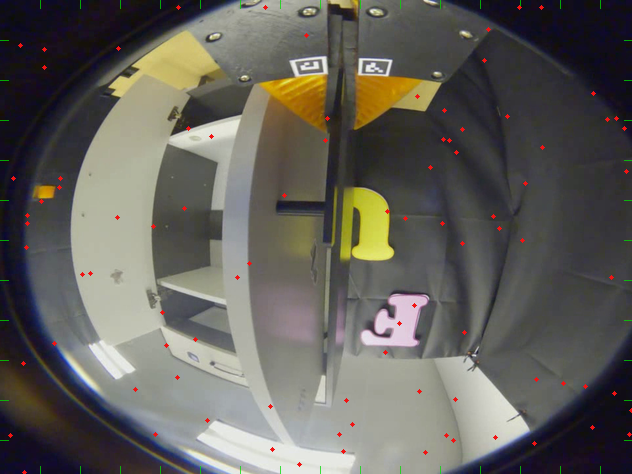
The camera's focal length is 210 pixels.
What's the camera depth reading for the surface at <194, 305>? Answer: 0.589 m.
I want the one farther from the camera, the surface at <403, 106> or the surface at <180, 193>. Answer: The surface at <403, 106>.
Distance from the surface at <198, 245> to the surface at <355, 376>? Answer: 2.145 m.
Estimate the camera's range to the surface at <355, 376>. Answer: 1.753 m.
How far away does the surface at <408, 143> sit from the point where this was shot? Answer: 0.673 m.
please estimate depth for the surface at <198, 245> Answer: 0.625 m.
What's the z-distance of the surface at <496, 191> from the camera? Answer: 0.570 m.
